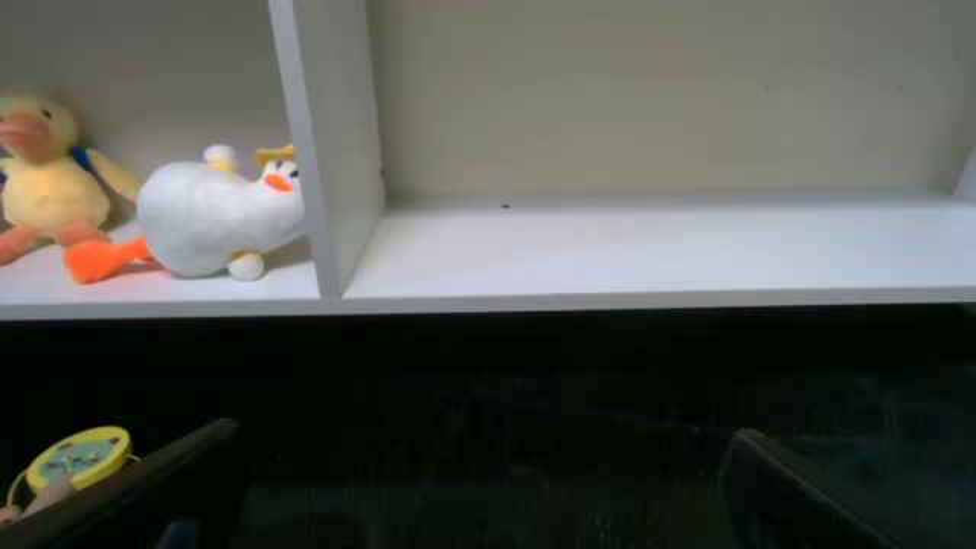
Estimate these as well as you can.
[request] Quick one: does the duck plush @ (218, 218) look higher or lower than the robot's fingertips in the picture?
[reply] Higher.
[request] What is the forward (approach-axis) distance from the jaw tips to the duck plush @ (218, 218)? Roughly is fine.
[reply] 8 inches.
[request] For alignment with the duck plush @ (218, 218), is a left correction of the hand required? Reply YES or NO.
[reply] YES.
